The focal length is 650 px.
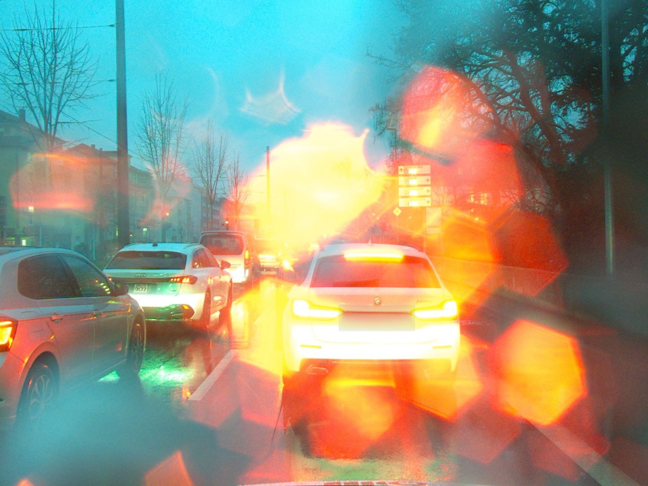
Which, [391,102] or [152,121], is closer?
[152,121]

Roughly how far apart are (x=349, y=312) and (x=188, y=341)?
5.29m

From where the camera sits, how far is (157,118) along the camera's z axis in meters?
24.1

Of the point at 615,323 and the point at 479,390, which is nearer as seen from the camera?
the point at 479,390

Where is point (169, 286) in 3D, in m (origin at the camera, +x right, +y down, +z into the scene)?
(-2.46, 0.67, 10.51)

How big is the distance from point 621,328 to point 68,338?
851 cm

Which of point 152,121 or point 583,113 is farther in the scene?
point 152,121

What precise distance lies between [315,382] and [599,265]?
34.7ft

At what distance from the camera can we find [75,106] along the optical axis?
1389 cm

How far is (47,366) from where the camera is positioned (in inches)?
198

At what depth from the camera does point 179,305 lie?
10488 mm

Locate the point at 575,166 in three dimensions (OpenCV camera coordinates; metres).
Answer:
(5.61, -1.62, 14.41)

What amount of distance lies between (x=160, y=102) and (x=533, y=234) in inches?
549

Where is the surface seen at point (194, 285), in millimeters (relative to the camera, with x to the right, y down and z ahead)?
(-2094, 656, 10633)

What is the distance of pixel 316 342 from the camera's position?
6.08 meters

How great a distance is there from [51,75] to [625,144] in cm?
1235

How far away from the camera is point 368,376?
6032 millimetres

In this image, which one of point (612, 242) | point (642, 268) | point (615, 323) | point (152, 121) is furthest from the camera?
point (152, 121)

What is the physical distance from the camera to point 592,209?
49.7 feet

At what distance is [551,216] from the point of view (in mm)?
19592

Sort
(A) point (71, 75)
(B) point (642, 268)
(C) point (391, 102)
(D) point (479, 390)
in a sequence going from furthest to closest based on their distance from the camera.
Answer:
(C) point (391, 102), (A) point (71, 75), (B) point (642, 268), (D) point (479, 390)

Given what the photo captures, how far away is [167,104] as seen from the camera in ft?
79.8

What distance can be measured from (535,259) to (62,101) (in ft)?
42.1
